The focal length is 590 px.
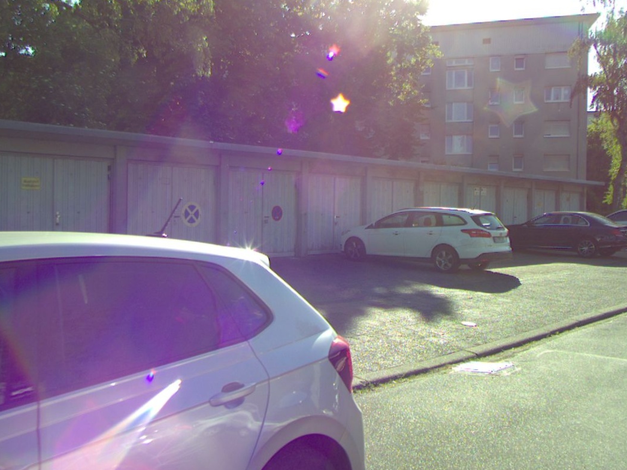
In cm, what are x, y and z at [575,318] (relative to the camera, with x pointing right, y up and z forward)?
(373, -115, 919)

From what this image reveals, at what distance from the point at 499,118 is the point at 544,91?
3817 mm

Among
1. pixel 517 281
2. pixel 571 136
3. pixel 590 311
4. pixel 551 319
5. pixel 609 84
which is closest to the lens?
pixel 551 319

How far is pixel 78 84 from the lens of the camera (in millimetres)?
18823

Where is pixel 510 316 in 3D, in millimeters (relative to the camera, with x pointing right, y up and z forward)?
(2800, -1116, 9077)

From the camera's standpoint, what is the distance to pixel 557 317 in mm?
9303

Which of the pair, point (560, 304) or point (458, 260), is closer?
point (560, 304)

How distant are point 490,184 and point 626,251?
5.16 meters

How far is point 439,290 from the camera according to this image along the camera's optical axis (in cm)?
1110

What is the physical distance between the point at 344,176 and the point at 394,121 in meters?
21.1

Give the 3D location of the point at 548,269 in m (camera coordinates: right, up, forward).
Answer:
(5.71, -0.78, 15.53)

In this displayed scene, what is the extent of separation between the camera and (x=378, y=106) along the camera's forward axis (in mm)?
31198

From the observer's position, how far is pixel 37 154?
11.1 metres

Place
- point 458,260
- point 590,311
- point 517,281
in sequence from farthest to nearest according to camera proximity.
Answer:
point 458,260
point 517,281
point 590,311

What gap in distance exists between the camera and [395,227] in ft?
50.6

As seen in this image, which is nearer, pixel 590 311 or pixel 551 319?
pixel 551 319

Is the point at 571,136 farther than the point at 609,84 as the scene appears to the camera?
Yes

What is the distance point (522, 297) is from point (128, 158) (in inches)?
325

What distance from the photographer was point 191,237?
2.72m

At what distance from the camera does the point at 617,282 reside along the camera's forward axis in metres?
13.4

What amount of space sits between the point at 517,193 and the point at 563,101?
2782 cm

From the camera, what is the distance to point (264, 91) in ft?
88.0

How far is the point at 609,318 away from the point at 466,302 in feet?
6.51
